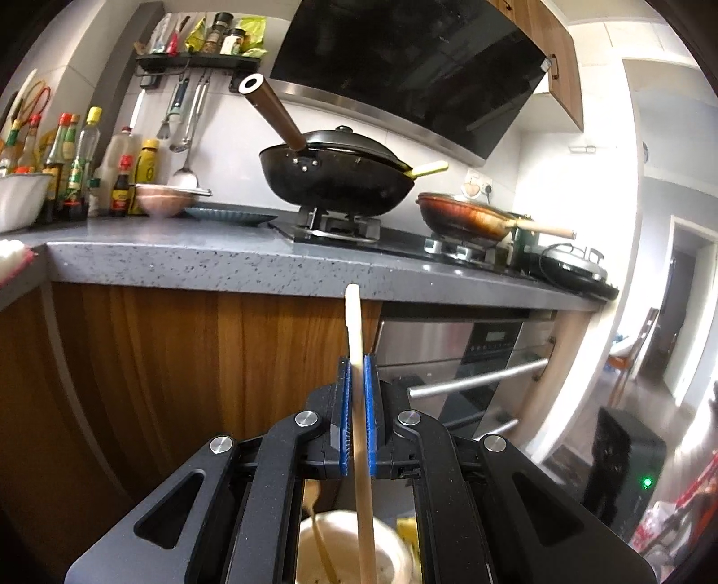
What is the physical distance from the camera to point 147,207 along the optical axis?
502 mm

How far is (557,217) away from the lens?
0.984 meters

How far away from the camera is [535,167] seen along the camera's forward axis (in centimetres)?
106.7

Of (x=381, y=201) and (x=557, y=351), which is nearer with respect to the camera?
(x=381, y=201)

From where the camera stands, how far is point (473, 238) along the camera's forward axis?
731mm

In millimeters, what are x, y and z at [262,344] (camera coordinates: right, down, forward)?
(-120, 59, 325)

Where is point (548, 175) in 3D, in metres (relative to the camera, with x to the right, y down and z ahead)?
(0.906, -0.581, 1.006)

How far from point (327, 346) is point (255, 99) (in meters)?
0.326

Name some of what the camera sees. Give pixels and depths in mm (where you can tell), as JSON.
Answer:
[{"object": "cream holder", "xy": [391, 557]}, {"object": "black wok", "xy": [337, 180], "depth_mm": 460}, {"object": "speckled grey bench", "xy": [202, 261], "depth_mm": 240}, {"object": "brown pan", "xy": [467, 220], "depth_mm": 689}]

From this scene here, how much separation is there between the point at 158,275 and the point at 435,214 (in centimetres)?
71.0

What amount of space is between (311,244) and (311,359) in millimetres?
164

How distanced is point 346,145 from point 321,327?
1.011 ft

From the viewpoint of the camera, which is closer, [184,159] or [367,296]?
[367,296]

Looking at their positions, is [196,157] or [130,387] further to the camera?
[196,157]

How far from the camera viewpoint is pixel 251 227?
1.790ft

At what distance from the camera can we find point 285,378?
0.354m

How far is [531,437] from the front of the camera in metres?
0.981

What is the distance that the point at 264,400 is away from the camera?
0.350 meters
